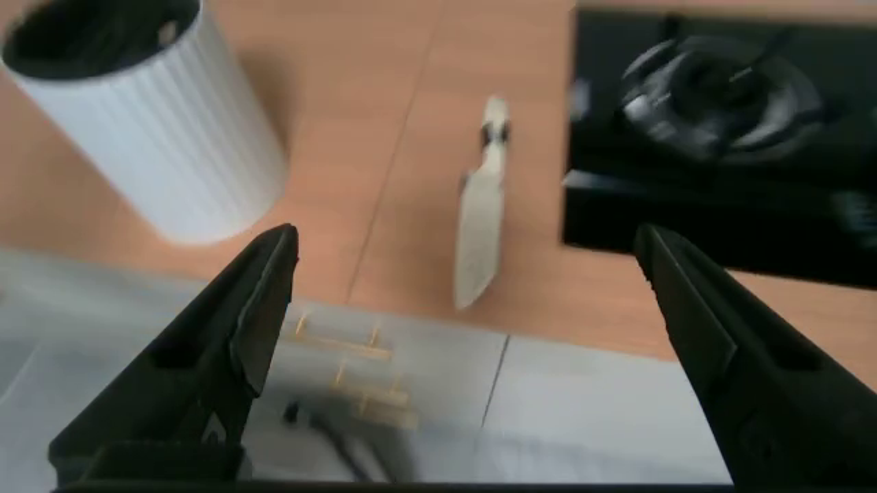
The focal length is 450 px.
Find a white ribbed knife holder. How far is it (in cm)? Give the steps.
Position in the image: (141, 117)
Endpoints: (93, 163), (224, 38)
Span in the image = √((224 - 93)² + (163 - 38)²) = 181 px
True span ≈ 14.5 cm
Distance = focal length × true span / span in the image = 450 × 14.5 / 181 = 36.0 cm
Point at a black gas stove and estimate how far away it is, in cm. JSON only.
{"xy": [725, 123], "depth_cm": 52.3}
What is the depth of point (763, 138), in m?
0.51
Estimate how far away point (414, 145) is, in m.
0.53
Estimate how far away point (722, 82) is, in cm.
55.1
